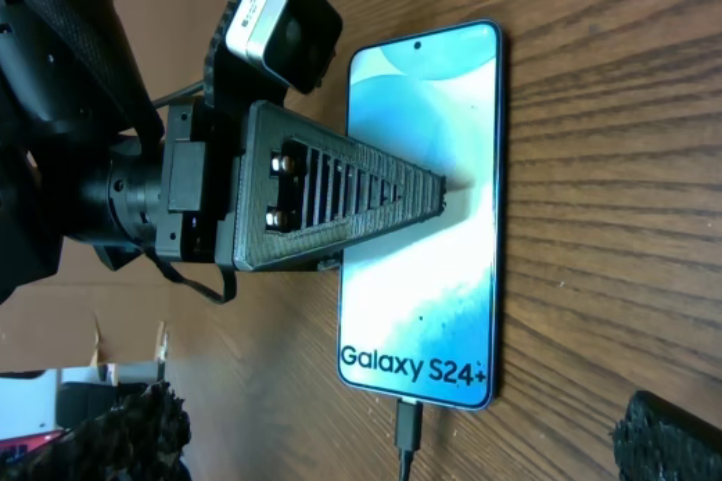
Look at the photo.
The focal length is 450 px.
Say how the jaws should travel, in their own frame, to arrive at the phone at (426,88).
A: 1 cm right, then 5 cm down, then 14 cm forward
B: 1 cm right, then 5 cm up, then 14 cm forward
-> B
